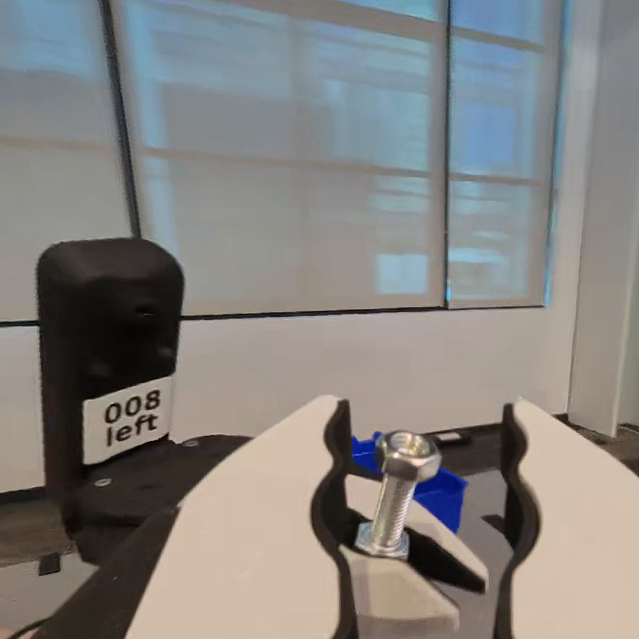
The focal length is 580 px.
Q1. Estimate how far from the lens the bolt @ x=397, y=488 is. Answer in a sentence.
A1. The camera is 0.5 ft from the bolt @ x=397, y=488.

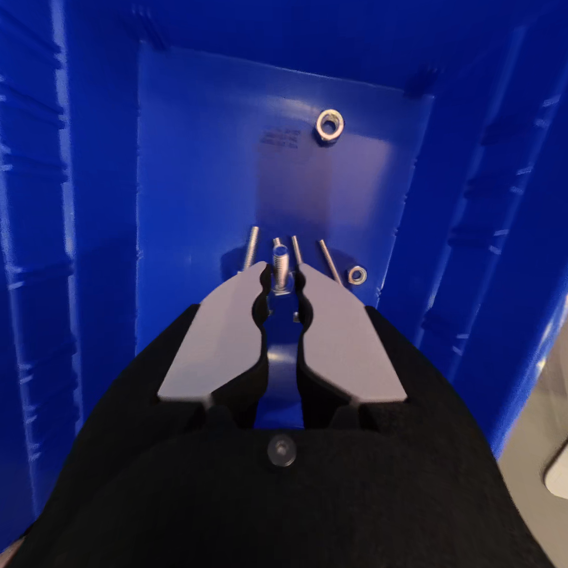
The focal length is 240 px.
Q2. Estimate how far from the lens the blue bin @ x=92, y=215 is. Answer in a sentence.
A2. The camera is 0.4 ft from the blue bin @ x=92, y=215.

